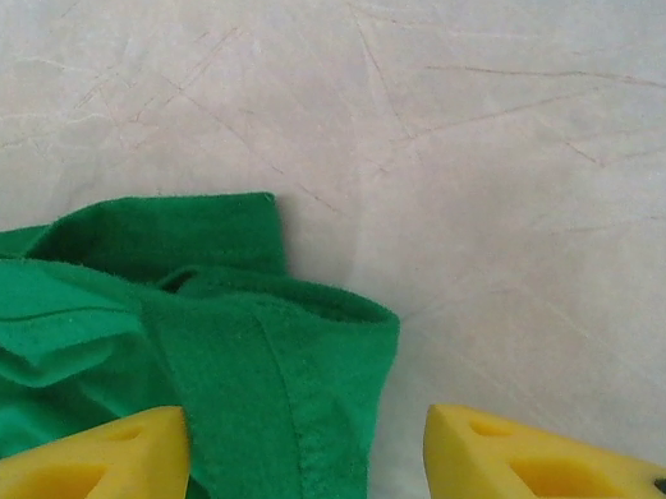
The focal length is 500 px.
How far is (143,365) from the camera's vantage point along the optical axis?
127 mm

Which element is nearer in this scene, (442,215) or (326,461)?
(326,461)

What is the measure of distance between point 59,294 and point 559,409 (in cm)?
11.7

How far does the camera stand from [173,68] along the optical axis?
0.458 ft

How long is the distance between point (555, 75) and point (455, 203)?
0.03 m

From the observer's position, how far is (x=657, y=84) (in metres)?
0.10

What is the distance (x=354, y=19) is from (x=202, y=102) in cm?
4.7

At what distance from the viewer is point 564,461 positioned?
2.86 inches

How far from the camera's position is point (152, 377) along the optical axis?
127 mm

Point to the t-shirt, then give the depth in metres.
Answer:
(49, 357), 0.123 metres

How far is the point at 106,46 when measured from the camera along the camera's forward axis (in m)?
0.15

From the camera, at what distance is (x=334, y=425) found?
0.319 ft

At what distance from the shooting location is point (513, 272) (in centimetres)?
11.6

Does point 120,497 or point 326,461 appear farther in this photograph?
point 326,461

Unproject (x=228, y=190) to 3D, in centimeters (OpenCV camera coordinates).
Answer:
(-2.9, -1.6, 13.7)

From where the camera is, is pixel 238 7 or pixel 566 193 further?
pixel 238 7

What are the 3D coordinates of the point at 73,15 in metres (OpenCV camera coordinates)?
(-0.081, -0.073, 0.149)
